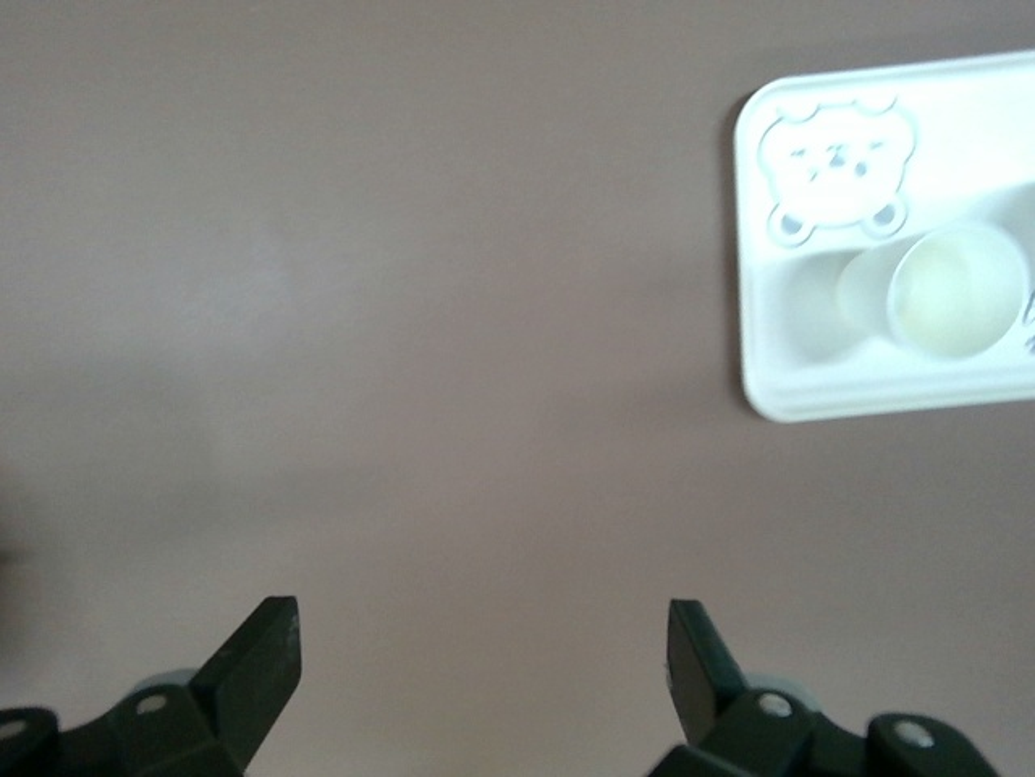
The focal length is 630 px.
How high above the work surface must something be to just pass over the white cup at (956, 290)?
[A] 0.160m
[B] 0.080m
[B] 0.080m
